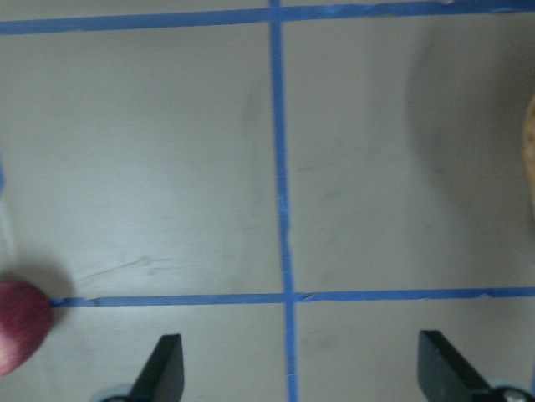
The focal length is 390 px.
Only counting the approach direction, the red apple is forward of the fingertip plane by 16 cm.
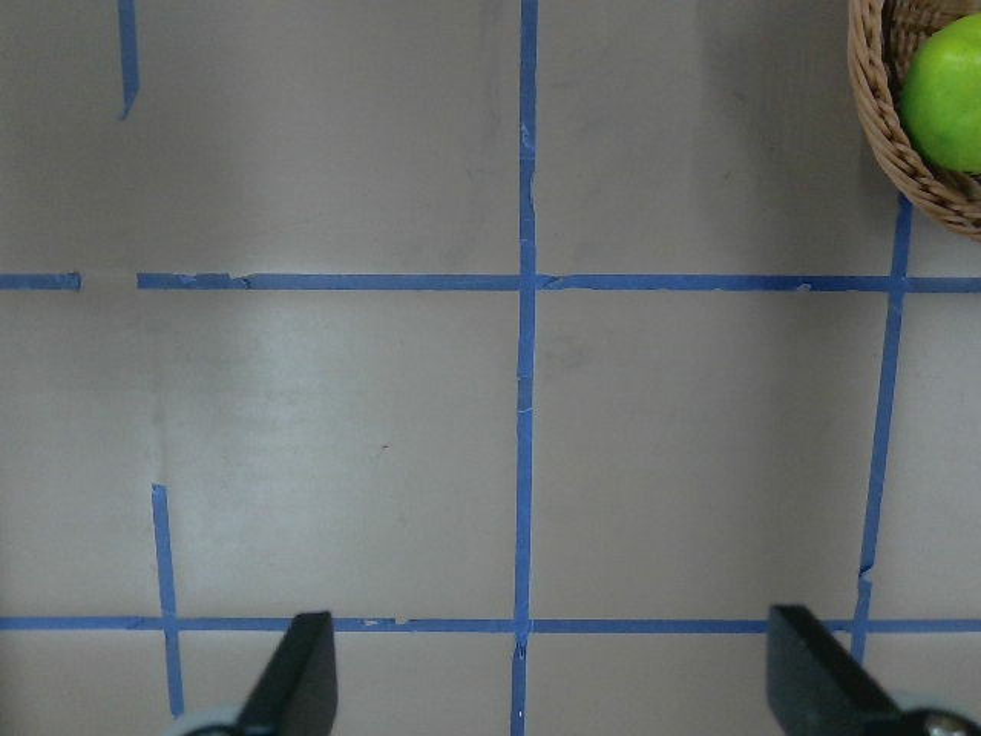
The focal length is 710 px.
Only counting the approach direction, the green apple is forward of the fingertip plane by 22 cm.
